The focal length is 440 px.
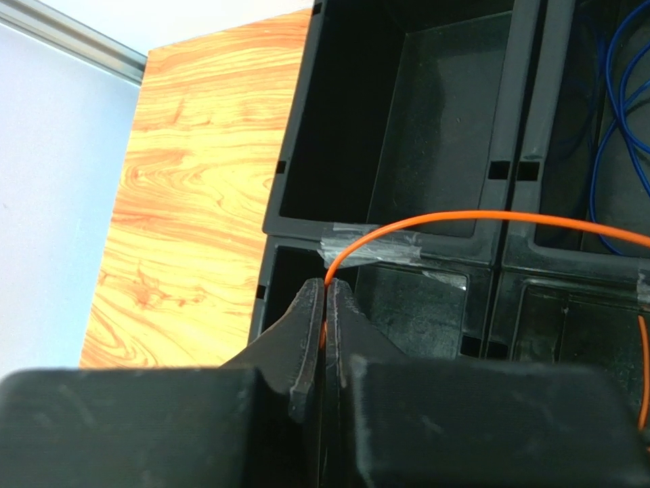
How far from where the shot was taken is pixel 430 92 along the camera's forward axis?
27.2cm

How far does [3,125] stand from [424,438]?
1.893ft

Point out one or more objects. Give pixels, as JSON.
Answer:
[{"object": "blue cable", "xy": [621, 123]}, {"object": "orange cable", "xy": [507, 216]}]

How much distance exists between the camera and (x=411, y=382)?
1.31 inches

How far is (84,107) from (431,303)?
48.4cm

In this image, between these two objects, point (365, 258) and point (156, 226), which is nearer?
point (365, 258)

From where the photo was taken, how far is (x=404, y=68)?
28.5 cm

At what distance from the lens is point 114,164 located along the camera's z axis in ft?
1.79

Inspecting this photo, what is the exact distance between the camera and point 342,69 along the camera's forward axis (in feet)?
0.81

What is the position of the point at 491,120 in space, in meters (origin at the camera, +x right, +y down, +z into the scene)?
(0.094, -0.069, 0.245)

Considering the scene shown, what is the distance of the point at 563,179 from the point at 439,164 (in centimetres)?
9.9

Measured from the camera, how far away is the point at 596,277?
133 mm

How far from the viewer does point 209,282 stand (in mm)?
383

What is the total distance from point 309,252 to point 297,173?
0.139ft

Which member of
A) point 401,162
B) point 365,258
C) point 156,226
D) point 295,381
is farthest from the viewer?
point 156,226

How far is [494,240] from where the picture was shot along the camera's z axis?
0.15 metres

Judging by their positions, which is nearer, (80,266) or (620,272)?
(620,272)

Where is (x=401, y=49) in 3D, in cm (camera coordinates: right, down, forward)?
(5.1, -12.9, 28.7)
